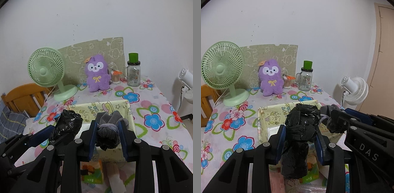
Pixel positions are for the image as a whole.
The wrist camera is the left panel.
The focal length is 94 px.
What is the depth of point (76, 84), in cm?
65.8
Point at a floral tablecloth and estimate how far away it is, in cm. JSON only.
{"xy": [151, 121], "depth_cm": 31.2}
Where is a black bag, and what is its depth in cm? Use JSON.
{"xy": [68, 126], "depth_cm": 12.1}
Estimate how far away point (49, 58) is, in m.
0.336
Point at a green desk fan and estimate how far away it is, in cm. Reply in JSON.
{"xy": [47, 73], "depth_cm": 36.5}
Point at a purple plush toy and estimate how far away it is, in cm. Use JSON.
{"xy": [96, 73], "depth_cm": 49.8}
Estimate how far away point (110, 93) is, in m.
0.500
